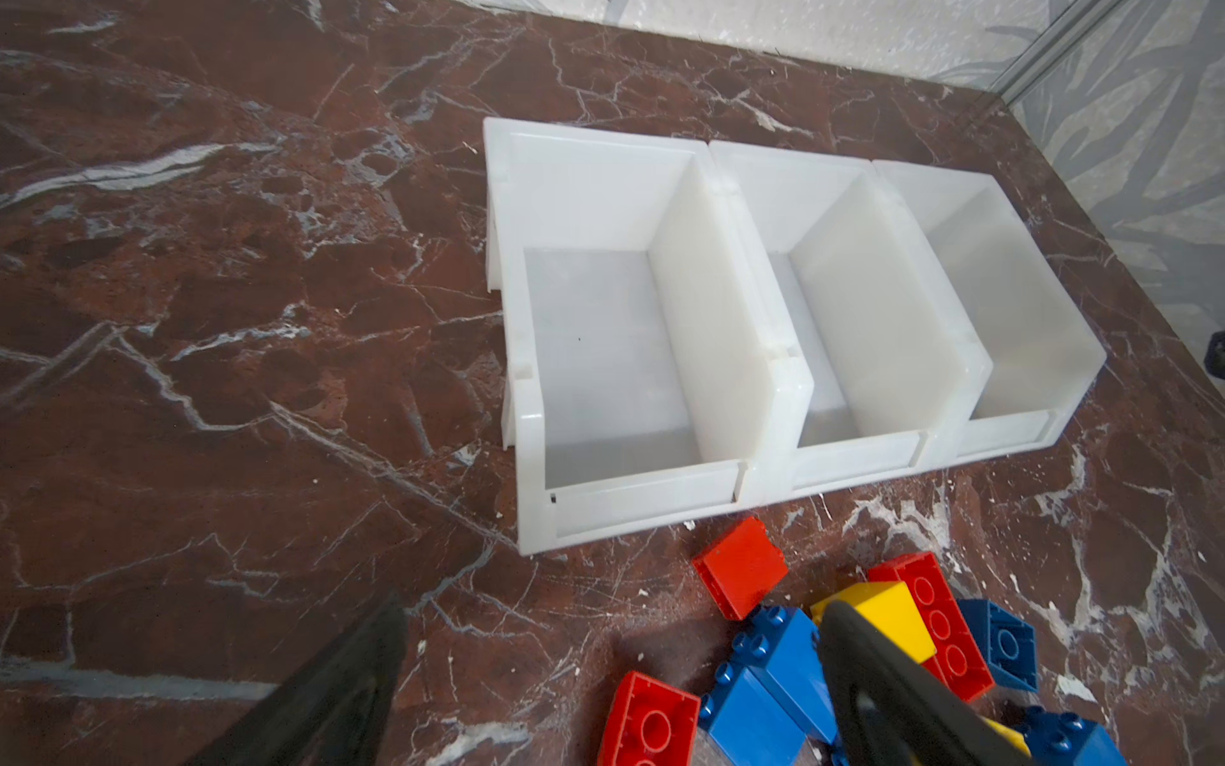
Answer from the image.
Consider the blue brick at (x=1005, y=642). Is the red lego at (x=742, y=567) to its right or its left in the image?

left

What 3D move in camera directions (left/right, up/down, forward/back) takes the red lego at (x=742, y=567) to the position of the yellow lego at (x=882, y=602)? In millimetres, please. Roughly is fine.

right: 70, down: 15, back: 3

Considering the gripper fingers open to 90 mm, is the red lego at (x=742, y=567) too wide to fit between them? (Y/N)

N

